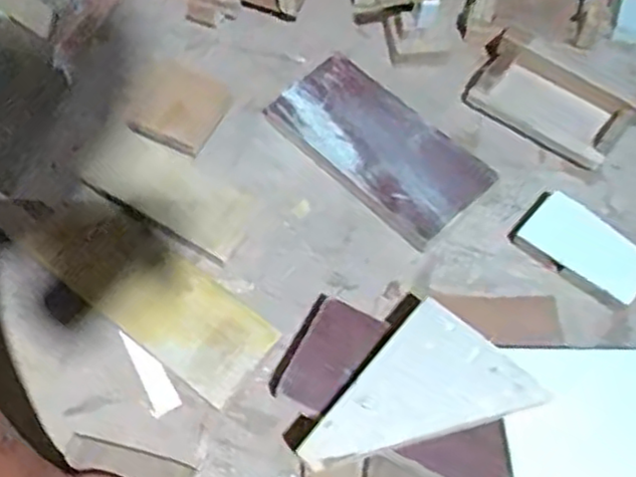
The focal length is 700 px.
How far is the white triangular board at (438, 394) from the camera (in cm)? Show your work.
Edge pixels: (447, 308), (311, 468)
Real size ~ 14.7 cm
Apparent size = sqrt((447 - 311)**2 + (468 - 308)**2) = 210 px
Distance from the camera = focal length * real size / apparent size = 700 * 14.7 / 210 = 49.0 cm
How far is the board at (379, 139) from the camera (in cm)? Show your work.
Edge pixels: (299, 79), (459, 214)
Real size ~ 18.4 cm
Apparent size = sqrt((459 - 299)**2 + (214 - 79)**2) = 209 px
Distance from the camera = focal length * real size / apparent size = 700 * 18.4 / 209 = 61.6 cm
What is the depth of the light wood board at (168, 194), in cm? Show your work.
Edge pixels: (95, 146), (247, 235)
Real size ~ 15.7 cm
Apparent size = sqrt((247 - 95)**2 + (235 - 146)**2) = 176 px
Distance from the camera = focal length * real size / apparent size = 700 * 15.7 / 176 = 62.4 cm
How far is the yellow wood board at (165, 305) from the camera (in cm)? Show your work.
Edge pixels: (52, 213), (250, 374)
Real size ~ 21.5 cm
Apparent size = sqrt((250 - 52)**2 + (374 - 213)**2) = 255 px
Distance from the camera = focal length * real size / apparent size = 700 * 21.5 / 255 = 59.0 cm
